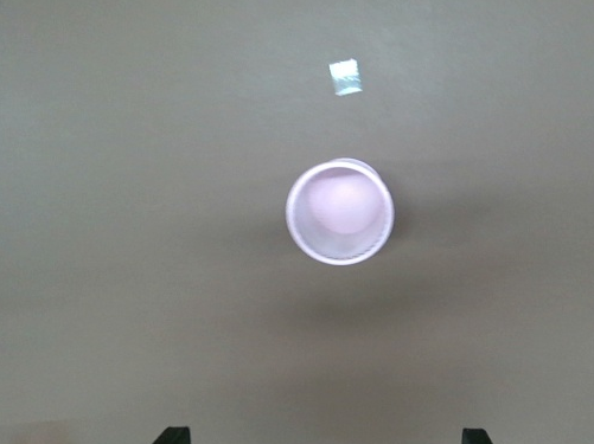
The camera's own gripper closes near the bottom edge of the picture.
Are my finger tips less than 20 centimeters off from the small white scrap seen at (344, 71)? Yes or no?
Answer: no
